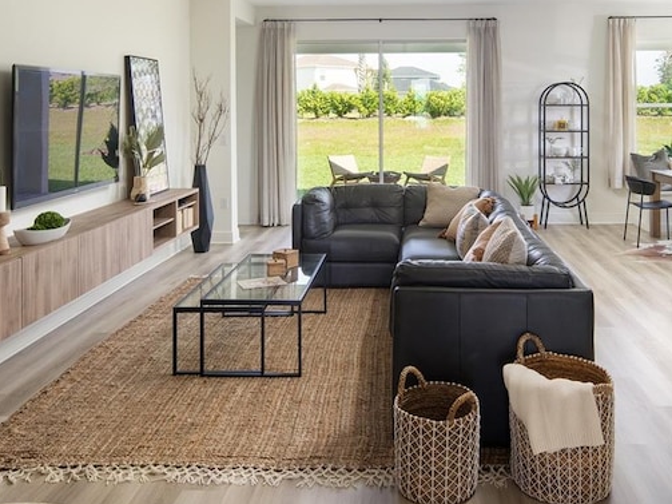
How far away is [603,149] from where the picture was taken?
9.12 m

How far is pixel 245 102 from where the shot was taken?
371 inches

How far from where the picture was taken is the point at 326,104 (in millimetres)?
9465

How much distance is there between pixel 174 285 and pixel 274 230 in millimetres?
2835

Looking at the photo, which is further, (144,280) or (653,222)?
(653,222)

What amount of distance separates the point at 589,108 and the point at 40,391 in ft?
23.3

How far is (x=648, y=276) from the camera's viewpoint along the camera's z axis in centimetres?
650

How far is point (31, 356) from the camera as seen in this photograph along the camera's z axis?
186 inches

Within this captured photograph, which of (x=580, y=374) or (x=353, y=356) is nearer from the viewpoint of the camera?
(x=580, y=374)

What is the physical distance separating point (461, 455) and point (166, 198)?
458 cm

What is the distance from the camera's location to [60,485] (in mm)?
3095

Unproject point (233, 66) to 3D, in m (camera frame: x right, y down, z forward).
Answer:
(-1.09, -1.99, 8.31)

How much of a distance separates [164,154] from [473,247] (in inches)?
150

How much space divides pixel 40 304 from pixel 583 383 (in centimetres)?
297

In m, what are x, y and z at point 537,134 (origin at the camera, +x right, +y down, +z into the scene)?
(2.44, -1.42, 9.16)

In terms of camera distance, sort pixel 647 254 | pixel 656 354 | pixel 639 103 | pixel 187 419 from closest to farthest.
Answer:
1. pixel 187 419
2. pixel 656 354
3. pixel 647 254
4. pixel 639 103

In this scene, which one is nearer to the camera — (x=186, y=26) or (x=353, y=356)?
(x=353, y=356)

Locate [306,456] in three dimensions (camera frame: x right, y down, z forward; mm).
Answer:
(-111, 817, 3251)

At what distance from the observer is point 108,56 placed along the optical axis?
6237 mm

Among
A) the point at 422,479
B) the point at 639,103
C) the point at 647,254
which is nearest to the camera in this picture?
the point at 422,479

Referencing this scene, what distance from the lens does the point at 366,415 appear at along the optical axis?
3.65 meters

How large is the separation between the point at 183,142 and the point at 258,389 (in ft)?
14.9

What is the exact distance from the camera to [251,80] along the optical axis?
368 inches
